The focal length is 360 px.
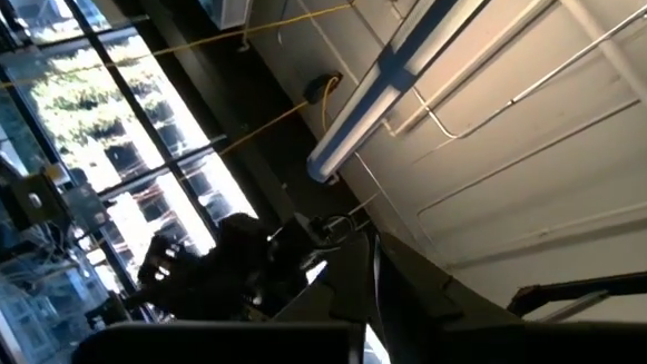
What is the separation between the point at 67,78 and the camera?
3.535 meters

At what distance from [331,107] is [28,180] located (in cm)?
215.2

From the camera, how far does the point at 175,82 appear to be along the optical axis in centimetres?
375.6

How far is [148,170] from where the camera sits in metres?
3.461

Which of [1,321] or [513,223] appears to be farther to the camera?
[513,223]

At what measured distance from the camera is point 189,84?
379.8cm

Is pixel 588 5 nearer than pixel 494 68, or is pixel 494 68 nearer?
pixel 588 5

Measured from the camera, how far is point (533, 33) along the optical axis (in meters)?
1.869

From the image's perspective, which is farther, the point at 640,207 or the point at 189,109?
the point at 189,109

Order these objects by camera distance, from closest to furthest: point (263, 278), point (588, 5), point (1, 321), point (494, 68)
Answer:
point (263, 278) < point (1, 321) < point (588, 5) < point (494, 68)

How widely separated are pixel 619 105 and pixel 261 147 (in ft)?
8.334

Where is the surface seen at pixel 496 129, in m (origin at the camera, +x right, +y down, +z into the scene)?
(1.075, -0.326, 2.221)

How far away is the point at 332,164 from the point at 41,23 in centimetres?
318.1

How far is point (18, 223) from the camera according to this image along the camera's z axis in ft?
5.420

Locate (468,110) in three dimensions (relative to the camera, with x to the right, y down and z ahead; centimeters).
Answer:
(93.0, -45.7, 230.0)

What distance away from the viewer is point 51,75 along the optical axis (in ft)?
11.409

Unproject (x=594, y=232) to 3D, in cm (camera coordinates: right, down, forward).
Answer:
(157.4, 29.2, 203.7)

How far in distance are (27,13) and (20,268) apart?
8.587 feet

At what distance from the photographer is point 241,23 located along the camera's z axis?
3.516m

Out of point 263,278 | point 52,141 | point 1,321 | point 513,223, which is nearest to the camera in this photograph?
point 263,278

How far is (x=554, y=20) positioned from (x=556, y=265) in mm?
1481

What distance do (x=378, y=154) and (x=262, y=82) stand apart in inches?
54.45

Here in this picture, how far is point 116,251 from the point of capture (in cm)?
313.4
